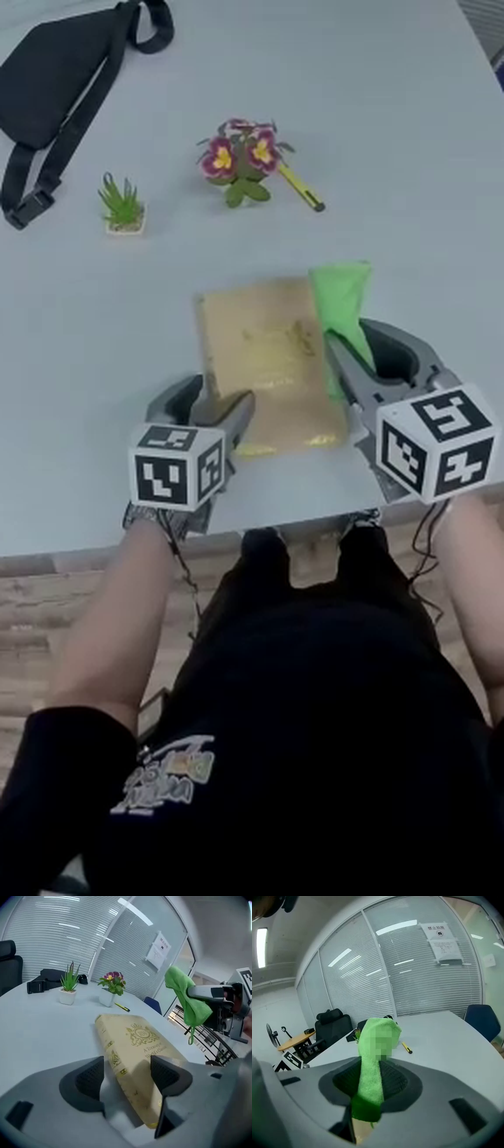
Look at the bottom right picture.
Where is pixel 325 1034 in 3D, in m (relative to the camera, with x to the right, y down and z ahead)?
(-0.761, 0.188, 0.927)

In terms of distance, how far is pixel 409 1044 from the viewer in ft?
1.188

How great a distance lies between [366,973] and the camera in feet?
2.559

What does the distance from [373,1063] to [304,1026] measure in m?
3.434

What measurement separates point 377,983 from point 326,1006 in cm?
114.8

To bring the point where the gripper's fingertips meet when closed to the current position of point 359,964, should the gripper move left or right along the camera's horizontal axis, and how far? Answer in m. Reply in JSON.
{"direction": "left", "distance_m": 0.200}

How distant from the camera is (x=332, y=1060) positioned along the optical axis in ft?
1.171

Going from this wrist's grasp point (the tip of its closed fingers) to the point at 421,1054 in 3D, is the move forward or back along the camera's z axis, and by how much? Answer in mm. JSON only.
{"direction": "forward", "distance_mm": 171}

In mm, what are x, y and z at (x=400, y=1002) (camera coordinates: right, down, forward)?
(243, -218, 792)

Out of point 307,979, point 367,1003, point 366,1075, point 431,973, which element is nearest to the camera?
point 366,1075

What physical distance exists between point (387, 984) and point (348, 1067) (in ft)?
2.706

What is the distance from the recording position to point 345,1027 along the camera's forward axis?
1.026 m

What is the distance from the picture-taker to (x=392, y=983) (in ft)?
2.437

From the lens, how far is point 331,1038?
0.928m

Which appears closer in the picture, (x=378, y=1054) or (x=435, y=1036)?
(x=378, y=1054)

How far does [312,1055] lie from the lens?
34.08 inches

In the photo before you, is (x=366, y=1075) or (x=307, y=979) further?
(x=307, y=979)

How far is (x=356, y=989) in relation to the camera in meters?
0.908

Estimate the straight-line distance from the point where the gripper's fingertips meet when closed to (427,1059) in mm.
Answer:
267

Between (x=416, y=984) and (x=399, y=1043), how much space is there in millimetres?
619

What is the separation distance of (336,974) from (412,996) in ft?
3.665

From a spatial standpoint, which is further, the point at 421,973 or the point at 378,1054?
the point at 421,973

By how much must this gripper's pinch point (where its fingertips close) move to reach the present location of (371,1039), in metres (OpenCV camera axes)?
(0.005, -0.025, 0.005)

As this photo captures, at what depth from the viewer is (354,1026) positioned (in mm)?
1154

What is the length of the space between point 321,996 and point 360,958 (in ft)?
3.646

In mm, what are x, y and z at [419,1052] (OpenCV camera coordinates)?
(183, 132, 294)

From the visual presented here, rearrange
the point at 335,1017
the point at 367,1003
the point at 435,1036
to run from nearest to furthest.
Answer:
1. the point at 435,1036
2. the point at 367,1003
3. the point at 335,1017
